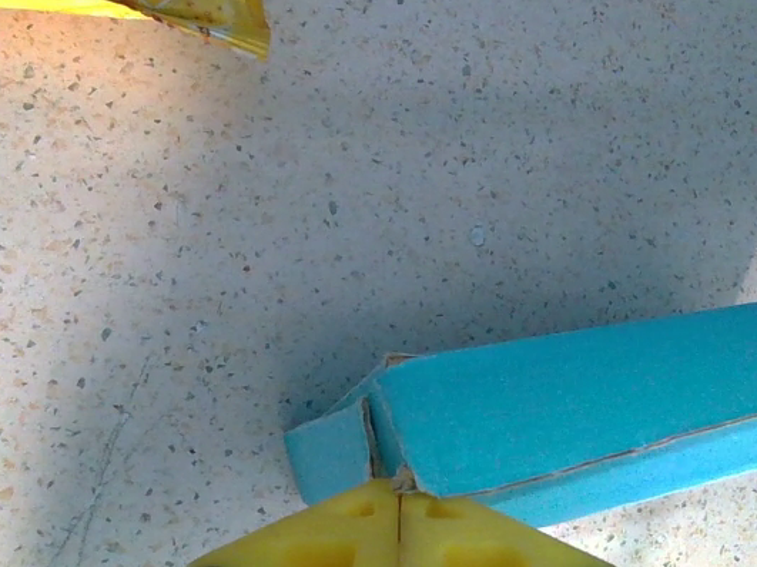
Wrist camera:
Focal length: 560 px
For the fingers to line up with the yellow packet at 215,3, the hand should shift 6.0 centimeters to the left.
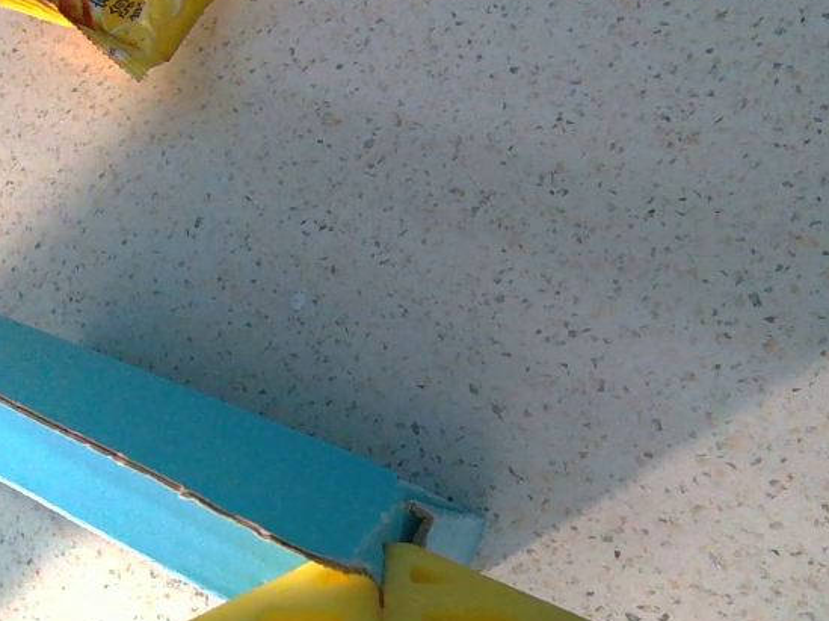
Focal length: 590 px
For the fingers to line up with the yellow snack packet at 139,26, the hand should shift 10.2 centimeters to the left.
